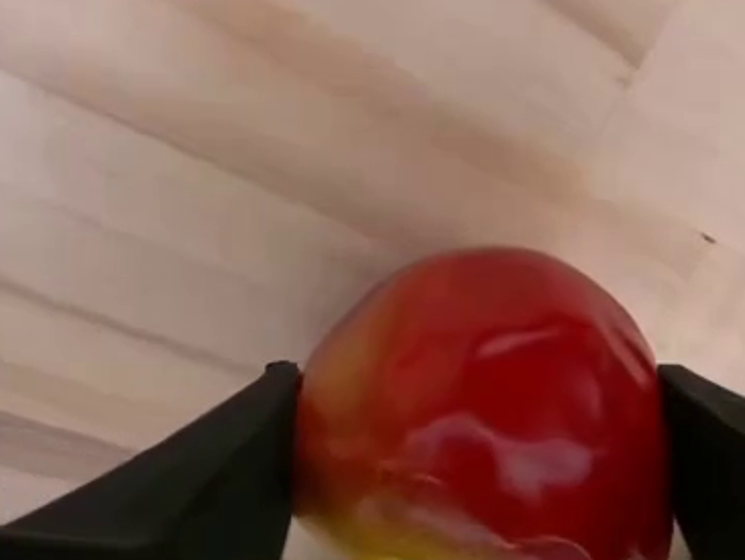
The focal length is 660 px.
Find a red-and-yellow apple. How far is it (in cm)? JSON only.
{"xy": [479, 424], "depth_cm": 8.1}
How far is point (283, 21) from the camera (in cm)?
11.1
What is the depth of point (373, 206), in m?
0.127
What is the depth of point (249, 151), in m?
0.119
